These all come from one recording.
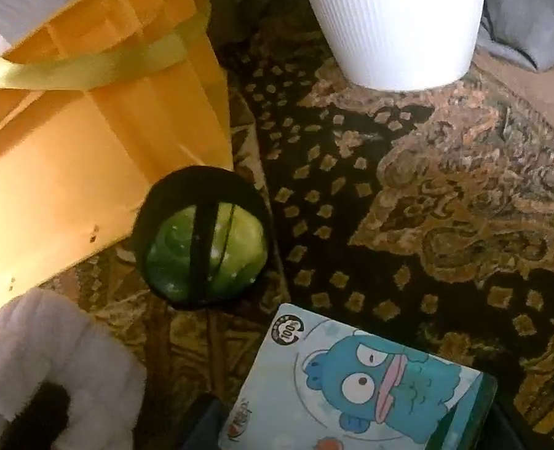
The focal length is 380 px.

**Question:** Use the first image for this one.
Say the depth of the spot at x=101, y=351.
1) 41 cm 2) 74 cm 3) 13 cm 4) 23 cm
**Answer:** 3)

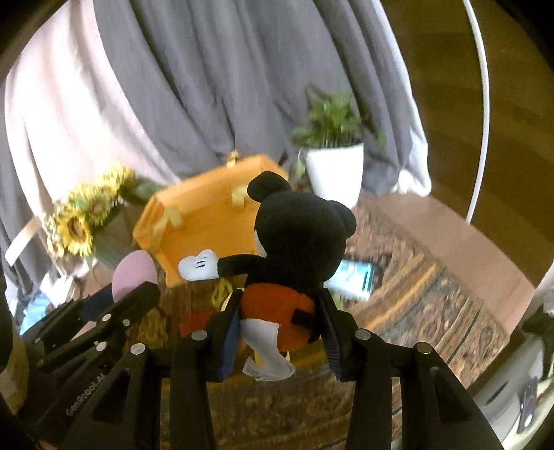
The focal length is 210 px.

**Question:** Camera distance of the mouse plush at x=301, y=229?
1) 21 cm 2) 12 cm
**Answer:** 2)

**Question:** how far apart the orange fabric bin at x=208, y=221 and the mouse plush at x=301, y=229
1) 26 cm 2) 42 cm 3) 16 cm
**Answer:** 1)

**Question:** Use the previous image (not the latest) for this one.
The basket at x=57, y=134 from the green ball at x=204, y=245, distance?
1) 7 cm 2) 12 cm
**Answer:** 2)

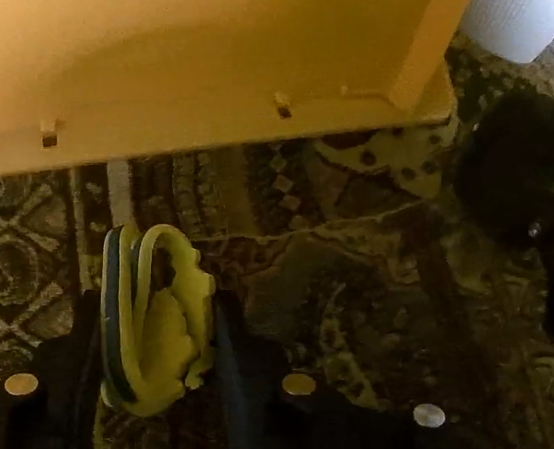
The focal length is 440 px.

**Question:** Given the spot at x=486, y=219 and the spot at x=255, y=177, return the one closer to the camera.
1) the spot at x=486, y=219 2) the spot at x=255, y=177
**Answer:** 1)

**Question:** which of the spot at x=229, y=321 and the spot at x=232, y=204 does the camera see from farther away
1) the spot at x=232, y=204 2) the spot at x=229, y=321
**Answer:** 1)

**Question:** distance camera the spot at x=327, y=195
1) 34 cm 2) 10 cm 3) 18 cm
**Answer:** 3)

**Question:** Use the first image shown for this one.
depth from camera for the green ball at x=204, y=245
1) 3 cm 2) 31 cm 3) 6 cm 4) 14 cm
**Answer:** 4)

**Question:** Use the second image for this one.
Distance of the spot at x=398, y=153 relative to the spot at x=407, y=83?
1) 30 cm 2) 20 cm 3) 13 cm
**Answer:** 2)

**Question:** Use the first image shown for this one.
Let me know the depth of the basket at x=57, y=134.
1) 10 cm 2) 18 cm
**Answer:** 2)

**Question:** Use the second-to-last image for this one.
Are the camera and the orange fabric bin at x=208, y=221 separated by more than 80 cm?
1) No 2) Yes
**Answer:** 1)

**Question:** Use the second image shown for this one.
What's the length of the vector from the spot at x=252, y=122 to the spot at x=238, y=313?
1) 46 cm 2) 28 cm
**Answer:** 1)

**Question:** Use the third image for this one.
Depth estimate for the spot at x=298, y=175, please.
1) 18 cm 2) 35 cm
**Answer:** 1)

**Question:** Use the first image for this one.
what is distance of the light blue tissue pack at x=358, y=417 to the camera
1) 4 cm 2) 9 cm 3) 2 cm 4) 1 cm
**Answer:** 2)

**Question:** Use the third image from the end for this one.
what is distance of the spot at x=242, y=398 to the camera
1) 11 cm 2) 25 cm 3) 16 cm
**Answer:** 1)

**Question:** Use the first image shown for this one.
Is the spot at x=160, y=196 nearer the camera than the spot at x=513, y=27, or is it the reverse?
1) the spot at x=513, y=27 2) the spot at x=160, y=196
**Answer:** 2)

